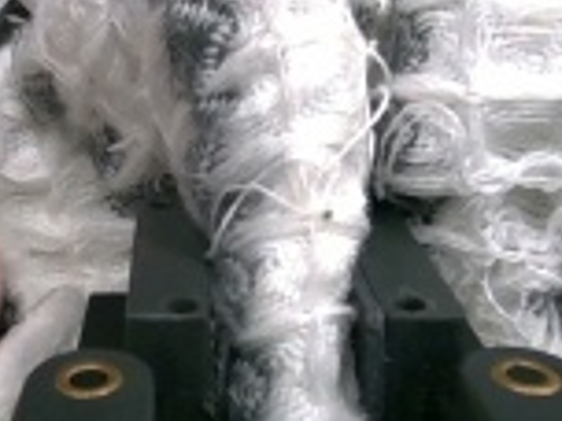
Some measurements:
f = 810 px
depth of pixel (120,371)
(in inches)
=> about 2.8 in
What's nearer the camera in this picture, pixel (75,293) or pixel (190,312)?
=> pixel (190,312)
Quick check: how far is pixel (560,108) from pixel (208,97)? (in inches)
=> about 1.6 in
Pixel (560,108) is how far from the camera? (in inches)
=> about 3.7 in
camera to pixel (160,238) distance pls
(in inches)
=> about 3.4 in
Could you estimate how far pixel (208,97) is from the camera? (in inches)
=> about 3.3 in
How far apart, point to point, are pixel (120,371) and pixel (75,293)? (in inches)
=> about 1.3 in
